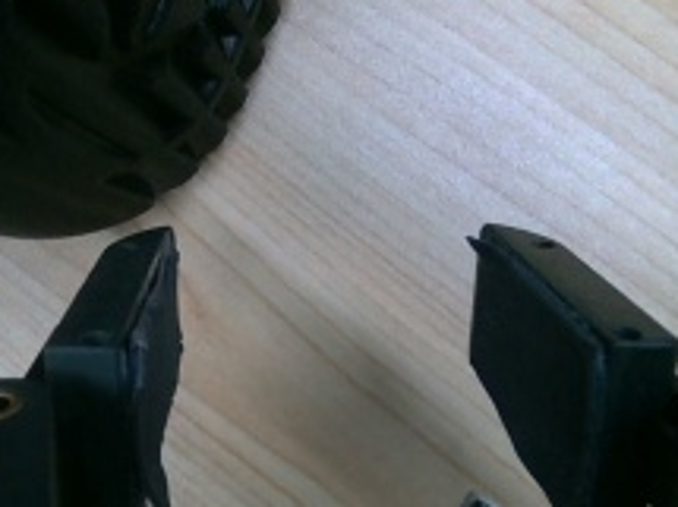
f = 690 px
Of the two, the point at (162, 259) and the table located at (550, 42), which one is farther back?
Answer:
The table located at (550, 42)
From this vantage point, how far off is the point at (449, 222)? Answer in inches. A rough figure will do. Say it as you would aloud.
Answer:
Five inches
distance camera the point at (231, 429)
Answer in inches. A rough figure will do. Say it as you would aloud.
Answer:
Five inches
